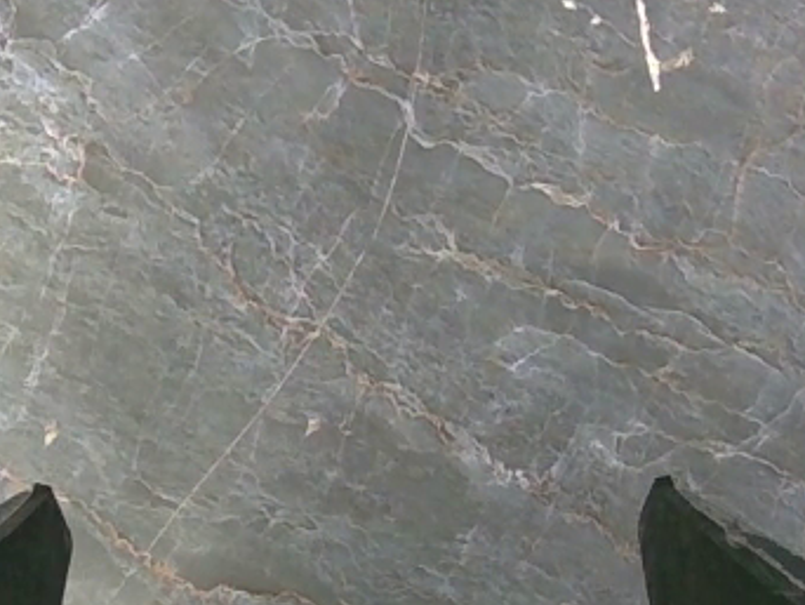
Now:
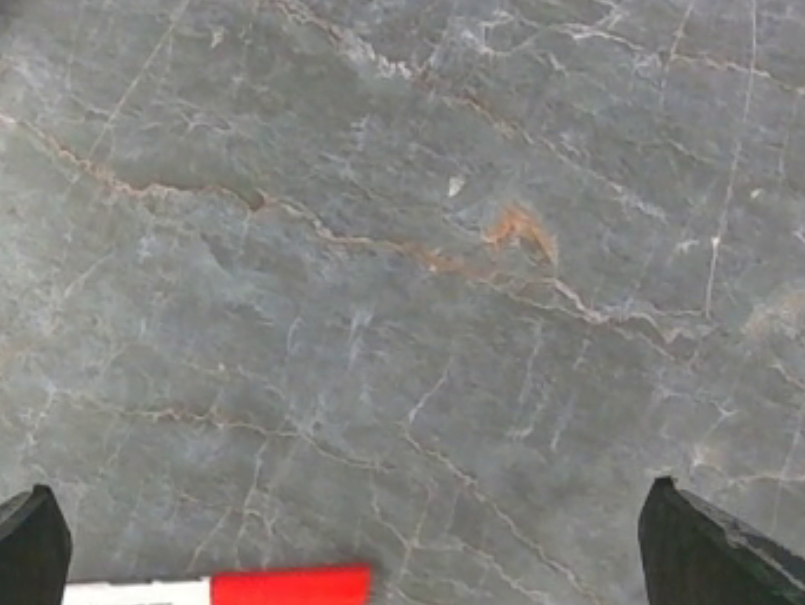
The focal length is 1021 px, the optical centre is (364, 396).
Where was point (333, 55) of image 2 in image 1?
[443, 456]
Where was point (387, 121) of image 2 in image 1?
[496, 534]
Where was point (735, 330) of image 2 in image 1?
out of view
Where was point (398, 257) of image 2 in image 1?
out of view
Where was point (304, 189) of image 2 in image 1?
[394, 604]
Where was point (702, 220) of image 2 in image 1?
out of view
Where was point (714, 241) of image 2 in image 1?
out of view
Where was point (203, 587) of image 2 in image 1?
out of view
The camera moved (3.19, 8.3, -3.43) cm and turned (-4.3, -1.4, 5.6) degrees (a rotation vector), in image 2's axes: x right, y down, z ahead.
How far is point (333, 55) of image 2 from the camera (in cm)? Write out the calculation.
Same point in image 1: (443, 456)
Lens distortion: small
Without the rotation = (443, 456) rotated by (4.3, 1.4, -5.6) degrees = (470, 370)
Shift in y = 370 - 55 = 315 px
Pixels from centre = 370 - 396 = -26 px
Depth = (focal length · move down - pixels from centre · move ahead) / shift = (1021 · 8.3 - (-26) · (-3.43)) / 315 = (8474.3 - 89.18) / 315 = 8385.12 / 315 = 26.6 cm
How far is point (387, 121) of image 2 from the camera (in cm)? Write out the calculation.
Same point in image 1: (496, 534)
Lens distortion: small
Without the rotation = (496, 534) rotated by (4.3, 1.4, -5.6) degrees = (530, 442)
Shift in y = 442 - 121 = 321 px
Pixels from centre = 442 - 396 = 46 px
Depth = (focal length · move down - pixels from centre · move ahead) / shift = (1021 · 8.3 - 46 · (-3.43)) / 321 = (8474.3 - (-157.78)) / 321 = 8632.08 / 321 = 26.9 cm
